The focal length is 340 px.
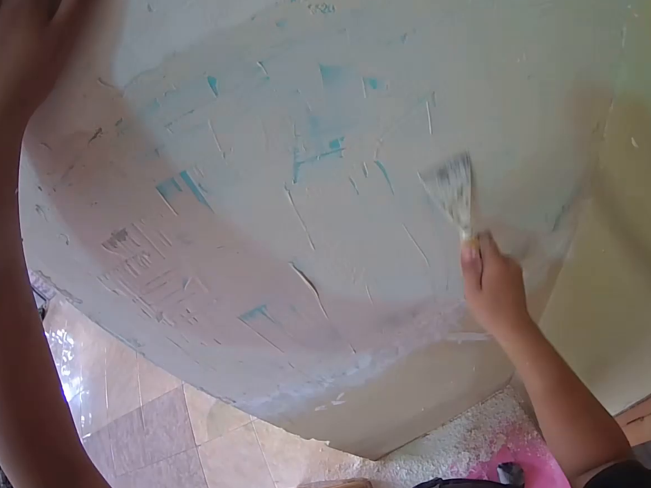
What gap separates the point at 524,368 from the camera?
31.9cm

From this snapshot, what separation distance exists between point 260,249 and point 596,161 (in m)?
0.509

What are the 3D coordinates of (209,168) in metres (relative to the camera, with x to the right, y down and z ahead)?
(-0.087, -0.056, 0.240)

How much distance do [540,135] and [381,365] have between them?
0.450 m

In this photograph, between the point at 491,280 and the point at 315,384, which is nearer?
the point at 491,280

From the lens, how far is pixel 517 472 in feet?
3.212

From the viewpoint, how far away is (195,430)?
5.437 ft

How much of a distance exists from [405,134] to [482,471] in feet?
4.678

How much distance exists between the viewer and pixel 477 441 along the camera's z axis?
1166 millimetres

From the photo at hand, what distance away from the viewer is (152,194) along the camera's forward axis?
0.232 metres

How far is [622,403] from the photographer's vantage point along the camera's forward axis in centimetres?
52.0

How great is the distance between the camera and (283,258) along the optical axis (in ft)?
1.082

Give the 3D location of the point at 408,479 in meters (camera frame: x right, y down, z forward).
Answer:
(0.311, 0.994, 1.160)

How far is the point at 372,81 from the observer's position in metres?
0.238

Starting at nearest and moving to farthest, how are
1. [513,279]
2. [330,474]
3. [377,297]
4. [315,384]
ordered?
[513,279], [377,297], [315,384], [330,474]

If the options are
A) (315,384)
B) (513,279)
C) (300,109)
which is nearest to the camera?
(300,109)

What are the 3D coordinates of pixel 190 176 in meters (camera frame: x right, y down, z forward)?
(-0.102, -0.050, 0.237)

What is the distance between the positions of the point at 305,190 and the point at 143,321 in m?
0.208

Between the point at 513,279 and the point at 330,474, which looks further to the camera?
the point at 330,474

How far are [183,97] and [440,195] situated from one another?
0.849 ft

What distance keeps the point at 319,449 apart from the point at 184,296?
144.1 centimetres

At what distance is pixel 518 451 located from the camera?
1088 millimetres
